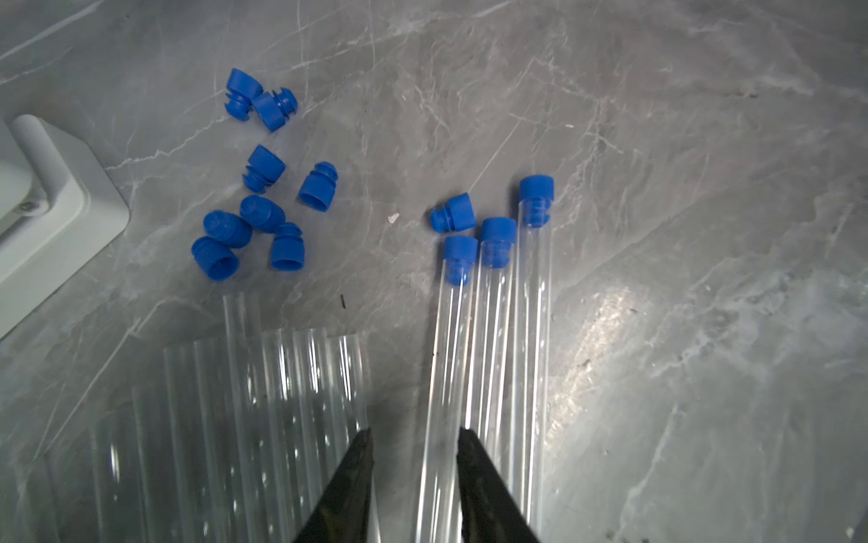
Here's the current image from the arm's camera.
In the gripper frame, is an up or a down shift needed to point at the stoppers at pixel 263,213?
up
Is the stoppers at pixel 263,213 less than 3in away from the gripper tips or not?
no
